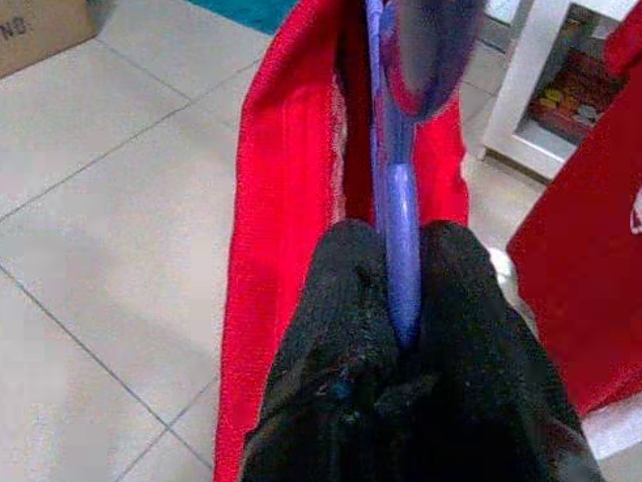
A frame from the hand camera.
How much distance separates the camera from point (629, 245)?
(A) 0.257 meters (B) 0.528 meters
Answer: B
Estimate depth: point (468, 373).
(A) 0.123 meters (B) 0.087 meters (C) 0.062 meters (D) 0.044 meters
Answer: C
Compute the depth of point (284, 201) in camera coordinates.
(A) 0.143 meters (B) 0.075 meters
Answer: A
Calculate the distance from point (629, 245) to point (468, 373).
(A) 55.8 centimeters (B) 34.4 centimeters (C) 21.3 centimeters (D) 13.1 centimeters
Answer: A
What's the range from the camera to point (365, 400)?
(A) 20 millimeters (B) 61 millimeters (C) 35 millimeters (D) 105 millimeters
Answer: B
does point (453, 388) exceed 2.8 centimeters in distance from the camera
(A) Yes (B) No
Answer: A
